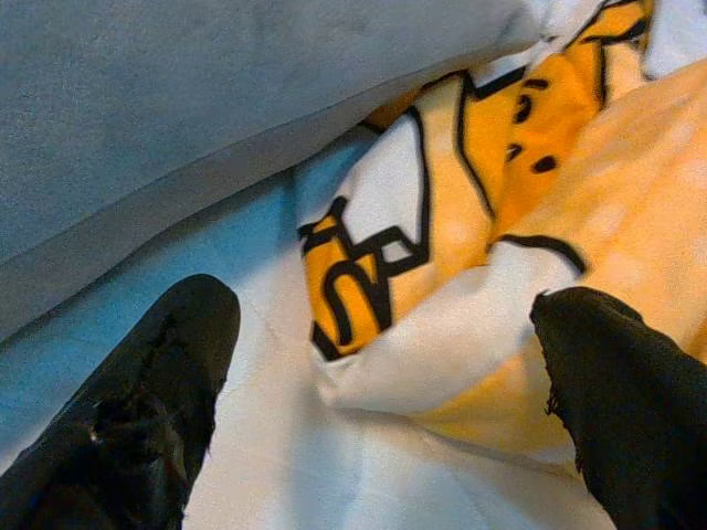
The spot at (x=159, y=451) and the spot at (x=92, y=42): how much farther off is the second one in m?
0.044 meters
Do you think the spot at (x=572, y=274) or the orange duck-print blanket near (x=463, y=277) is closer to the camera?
the spot at (x=572, y=274)
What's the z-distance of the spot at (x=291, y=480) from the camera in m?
0.167 meters
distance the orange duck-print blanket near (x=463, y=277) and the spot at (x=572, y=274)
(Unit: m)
0.033 meters
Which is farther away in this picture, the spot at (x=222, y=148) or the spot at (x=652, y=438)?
the spot at (x=222, y=148)
